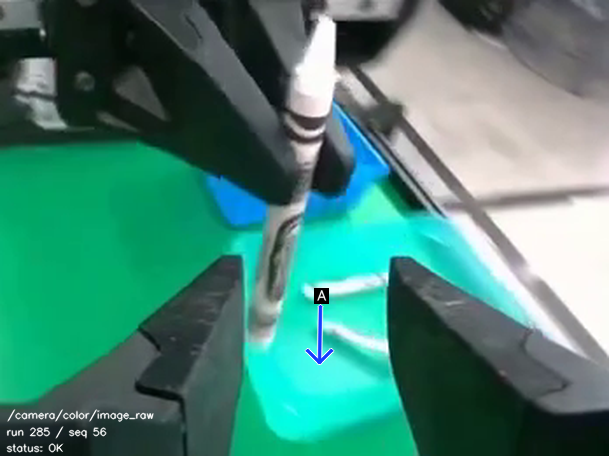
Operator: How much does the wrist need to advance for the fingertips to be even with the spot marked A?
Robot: 0.237 m
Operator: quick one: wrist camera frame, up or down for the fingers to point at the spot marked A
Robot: down
